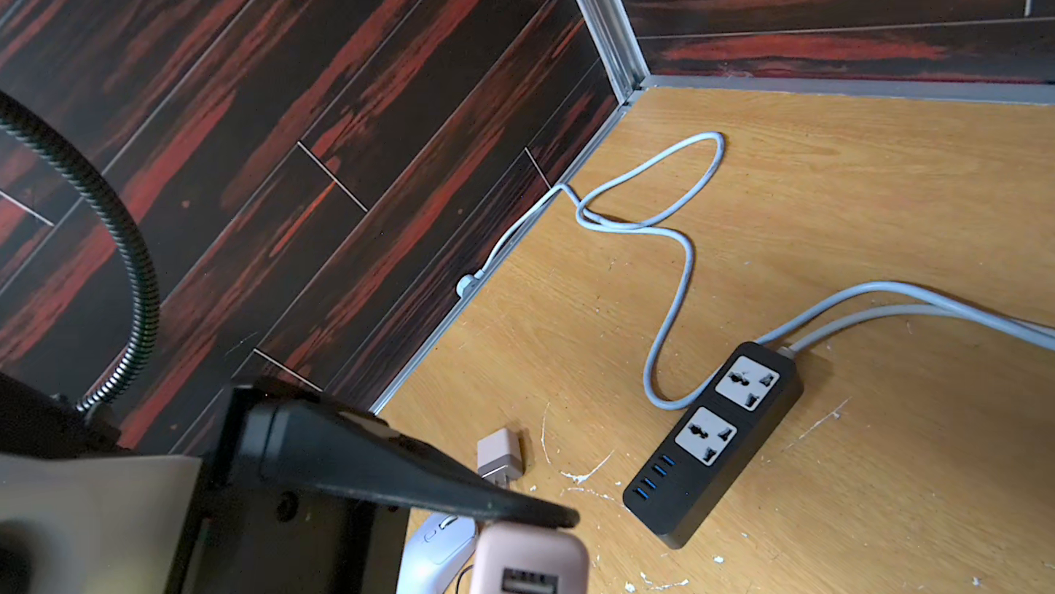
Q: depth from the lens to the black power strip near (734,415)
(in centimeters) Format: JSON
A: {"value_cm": 36.5}
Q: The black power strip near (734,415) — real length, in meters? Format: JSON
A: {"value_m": 0.156}
